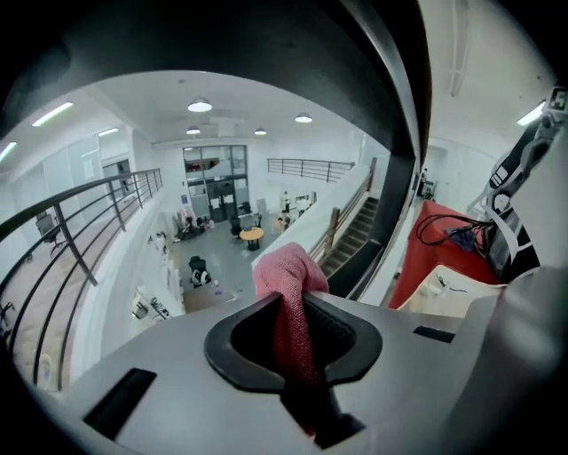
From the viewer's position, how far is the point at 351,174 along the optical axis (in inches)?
127.61

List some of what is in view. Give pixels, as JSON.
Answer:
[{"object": "red cloth", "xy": [289, 289]}]

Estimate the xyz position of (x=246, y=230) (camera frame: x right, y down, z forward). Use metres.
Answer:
(-1.841, 0.168, 5.592)

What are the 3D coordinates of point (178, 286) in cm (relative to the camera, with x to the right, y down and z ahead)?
(-333.7, 181.1, 319.3)

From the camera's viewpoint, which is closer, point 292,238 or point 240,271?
point 292,238

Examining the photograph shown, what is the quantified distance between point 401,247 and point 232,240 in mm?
6274

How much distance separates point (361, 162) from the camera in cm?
500.8

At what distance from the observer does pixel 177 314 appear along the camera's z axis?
228.4 centimetres

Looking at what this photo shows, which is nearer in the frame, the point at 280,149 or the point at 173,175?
the point at 173,175

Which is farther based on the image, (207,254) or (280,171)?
(280,171)

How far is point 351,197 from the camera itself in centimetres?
337.1

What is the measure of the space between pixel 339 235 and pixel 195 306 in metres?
4.081

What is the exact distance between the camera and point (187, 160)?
534.9 centimetres

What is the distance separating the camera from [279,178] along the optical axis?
7.511 meters

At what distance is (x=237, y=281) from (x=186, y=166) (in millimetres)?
6031

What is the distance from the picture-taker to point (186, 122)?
421.0cm

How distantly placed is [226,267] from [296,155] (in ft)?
19.317

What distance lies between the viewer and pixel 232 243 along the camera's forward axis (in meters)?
5.898
